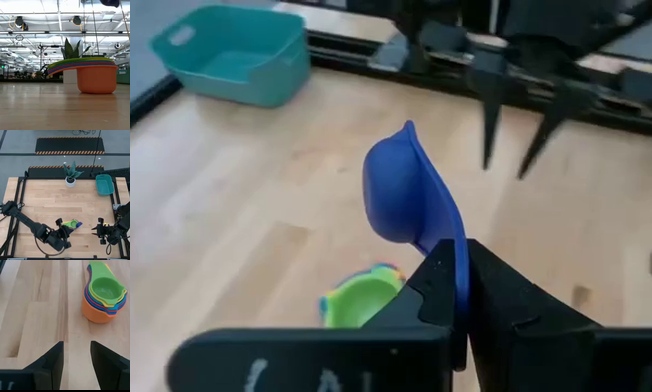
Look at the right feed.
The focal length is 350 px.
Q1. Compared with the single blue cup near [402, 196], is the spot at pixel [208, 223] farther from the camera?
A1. Yes.

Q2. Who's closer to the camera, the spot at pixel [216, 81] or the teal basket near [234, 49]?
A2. That's the spot at pixel [216, 81].

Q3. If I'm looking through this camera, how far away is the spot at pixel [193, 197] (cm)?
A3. The camera is 45 cm from the spot at pixel [193, 197].

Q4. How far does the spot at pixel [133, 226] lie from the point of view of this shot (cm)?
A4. Estimated at 44 cm.

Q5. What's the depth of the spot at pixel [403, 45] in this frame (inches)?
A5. It's roughly 23 in from the lens.

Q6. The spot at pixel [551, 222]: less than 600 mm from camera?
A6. Yes.

